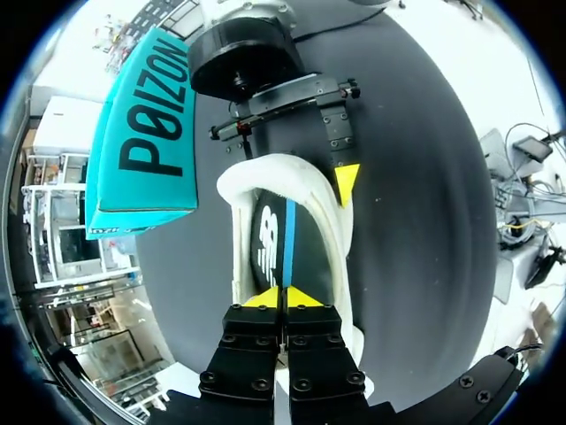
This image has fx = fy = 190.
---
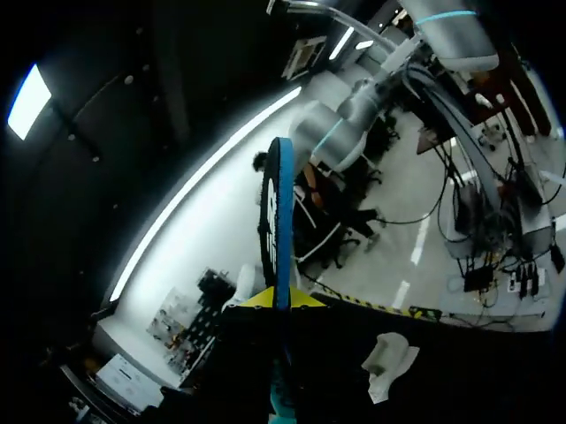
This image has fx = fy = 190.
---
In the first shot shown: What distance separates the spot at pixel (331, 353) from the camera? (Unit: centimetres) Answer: 5.9 cm.
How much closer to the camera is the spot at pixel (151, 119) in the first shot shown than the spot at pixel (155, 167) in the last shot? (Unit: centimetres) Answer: 244.5 cm.
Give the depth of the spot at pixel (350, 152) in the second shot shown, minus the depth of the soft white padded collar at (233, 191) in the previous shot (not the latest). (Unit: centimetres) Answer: 27.8 cm.
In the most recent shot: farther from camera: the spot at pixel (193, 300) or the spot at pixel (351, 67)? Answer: The spot at pixel (351, 67).
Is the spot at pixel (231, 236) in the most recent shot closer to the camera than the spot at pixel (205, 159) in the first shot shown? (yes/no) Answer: No.
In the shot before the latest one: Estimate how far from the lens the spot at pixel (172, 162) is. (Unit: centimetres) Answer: 23.0 cm.
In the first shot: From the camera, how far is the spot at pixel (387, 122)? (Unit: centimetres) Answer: 15.7 cm.
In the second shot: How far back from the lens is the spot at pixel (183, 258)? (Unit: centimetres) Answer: 278.7 cm.
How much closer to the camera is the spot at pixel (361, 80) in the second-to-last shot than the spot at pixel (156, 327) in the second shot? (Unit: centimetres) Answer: 218.9 cm.
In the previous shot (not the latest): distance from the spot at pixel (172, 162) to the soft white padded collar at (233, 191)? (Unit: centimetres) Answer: 18.8 cm.
